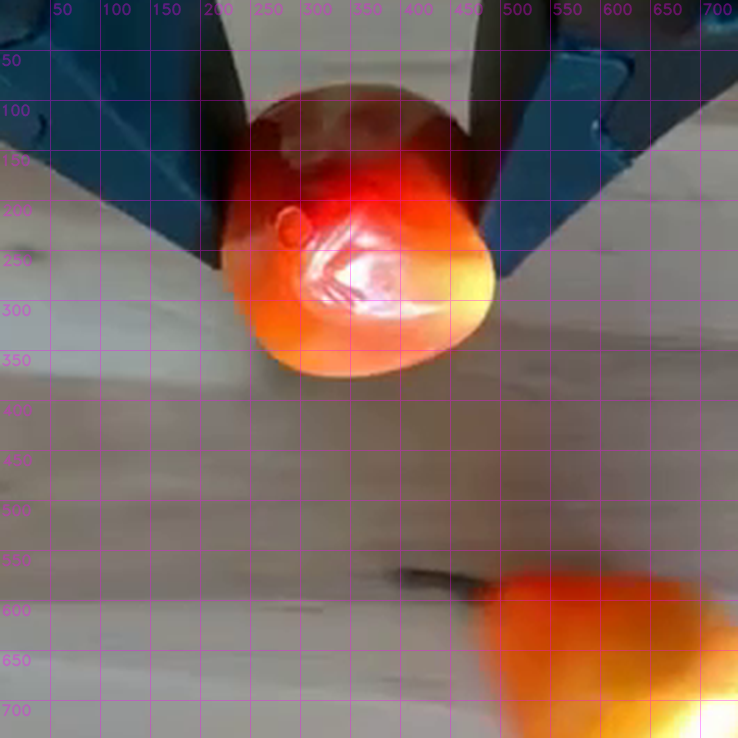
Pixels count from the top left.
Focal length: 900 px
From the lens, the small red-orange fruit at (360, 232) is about 78 mm away.
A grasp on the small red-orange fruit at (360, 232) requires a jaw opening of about 25 mm.
